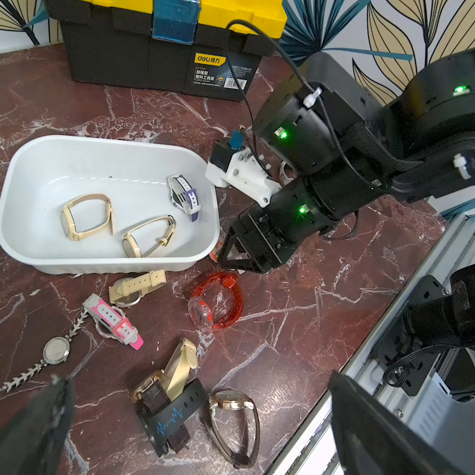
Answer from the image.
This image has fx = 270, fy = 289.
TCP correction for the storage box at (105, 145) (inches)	left by 5 and up by 1
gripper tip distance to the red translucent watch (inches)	11
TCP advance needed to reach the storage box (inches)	12
